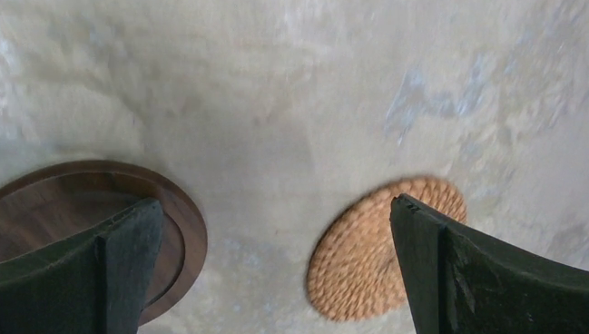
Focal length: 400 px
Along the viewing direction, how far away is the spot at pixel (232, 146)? It's roughly 15.7 cm from the lens.
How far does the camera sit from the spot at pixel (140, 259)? 12.6 cm or so.
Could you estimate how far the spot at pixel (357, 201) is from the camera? Around 20.2 cm.
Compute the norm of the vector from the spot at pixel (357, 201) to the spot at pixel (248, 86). It comes to 8.8 cm.
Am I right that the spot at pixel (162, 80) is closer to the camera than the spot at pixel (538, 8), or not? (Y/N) Y
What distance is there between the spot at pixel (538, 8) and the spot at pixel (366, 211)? My estimate is 12.3 cm.
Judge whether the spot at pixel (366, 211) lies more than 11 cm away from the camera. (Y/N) Y
